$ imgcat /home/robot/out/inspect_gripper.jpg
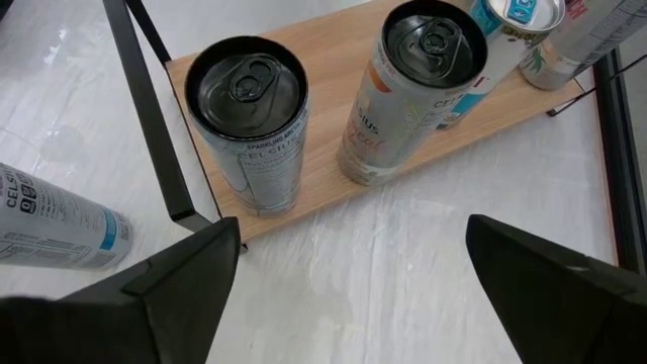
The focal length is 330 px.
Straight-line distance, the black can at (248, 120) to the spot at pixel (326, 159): sixteen centimetres.
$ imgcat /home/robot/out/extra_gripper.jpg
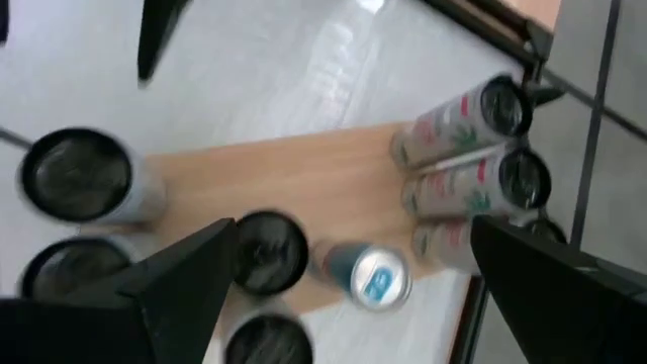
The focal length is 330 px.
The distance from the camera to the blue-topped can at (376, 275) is twenty-five centimetres.
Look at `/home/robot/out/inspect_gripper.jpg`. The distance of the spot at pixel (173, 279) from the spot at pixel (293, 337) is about twenty-six centimetres.
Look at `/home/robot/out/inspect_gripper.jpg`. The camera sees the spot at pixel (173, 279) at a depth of seven centimetres.
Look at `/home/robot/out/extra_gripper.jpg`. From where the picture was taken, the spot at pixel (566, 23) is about one hundred seventy-five centimetres away.
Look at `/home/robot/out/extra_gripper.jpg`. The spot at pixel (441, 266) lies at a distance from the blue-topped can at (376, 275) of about twenty centimetres.
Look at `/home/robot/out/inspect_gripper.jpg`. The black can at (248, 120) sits fourteen centimetres from the camera.
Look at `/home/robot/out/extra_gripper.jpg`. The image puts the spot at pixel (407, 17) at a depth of fifty-one centimetres.
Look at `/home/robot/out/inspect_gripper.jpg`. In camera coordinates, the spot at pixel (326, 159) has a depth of thirty centimetres.
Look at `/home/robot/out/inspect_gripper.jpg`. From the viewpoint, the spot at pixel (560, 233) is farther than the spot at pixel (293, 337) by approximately six centimetres.
